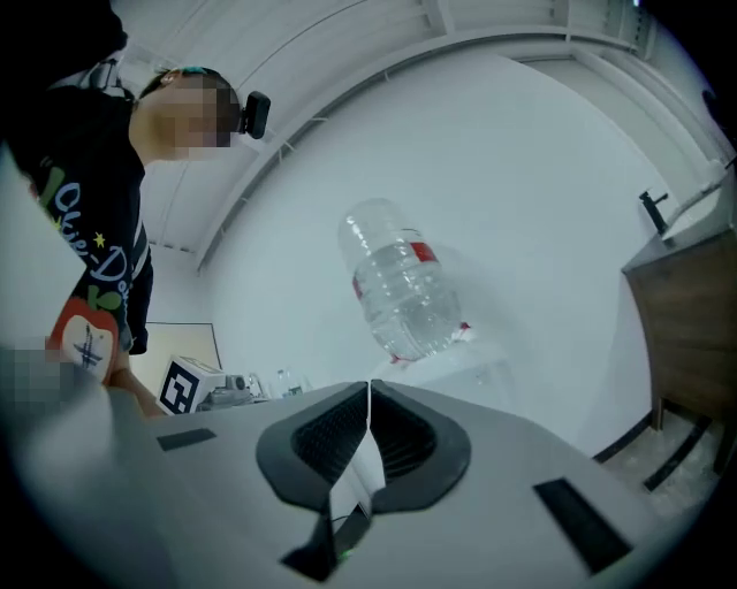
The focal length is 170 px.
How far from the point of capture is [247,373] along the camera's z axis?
1206mm

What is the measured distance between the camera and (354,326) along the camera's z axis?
77.3cm

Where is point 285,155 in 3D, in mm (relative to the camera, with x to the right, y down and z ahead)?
(-842, -1372, 1370)

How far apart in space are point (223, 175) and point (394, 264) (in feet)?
7.111

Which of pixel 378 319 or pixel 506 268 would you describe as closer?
pixel 378 319

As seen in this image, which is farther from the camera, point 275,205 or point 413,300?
point 275,205

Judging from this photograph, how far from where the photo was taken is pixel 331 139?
1.073m

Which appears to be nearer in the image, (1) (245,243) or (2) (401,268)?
(2) (401,268)

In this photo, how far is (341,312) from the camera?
2.680ft

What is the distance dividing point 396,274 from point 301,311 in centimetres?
73.2

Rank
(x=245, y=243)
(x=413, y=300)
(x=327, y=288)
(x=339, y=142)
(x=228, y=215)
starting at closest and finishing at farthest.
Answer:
1. (x=413, y=300)
2. (x=327, y=288)
3. (x=339, y=142)
4. (x=245, y=243)
5. (x=228, y=215)

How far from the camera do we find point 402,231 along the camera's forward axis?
41.9 cm

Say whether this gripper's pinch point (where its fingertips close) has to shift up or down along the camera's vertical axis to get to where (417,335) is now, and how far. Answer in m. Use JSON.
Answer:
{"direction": "down", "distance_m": 0.039}

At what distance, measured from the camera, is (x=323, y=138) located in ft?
3.696

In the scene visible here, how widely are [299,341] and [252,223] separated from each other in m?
1.312

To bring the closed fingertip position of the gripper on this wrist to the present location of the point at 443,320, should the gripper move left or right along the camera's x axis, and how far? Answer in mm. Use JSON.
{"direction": "right", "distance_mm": 166}

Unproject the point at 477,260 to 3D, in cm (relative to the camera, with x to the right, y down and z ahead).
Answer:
(39.6, -12.0, 57.4)

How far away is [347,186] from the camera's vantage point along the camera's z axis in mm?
918

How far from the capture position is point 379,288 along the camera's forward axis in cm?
40.7

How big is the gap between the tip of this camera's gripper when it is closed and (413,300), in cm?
28.5

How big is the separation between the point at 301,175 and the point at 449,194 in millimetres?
1141

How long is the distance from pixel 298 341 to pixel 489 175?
1251 mm

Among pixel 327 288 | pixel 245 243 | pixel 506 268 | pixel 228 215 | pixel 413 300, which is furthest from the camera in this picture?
pixel 228 215

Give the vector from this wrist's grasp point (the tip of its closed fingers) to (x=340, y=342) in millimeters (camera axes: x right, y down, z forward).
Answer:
(-130, 180, 692)

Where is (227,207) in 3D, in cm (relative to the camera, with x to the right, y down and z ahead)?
(-171.8, -103.7, 163.5)

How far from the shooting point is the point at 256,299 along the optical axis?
3.999 feet

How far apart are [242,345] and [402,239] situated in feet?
5.160
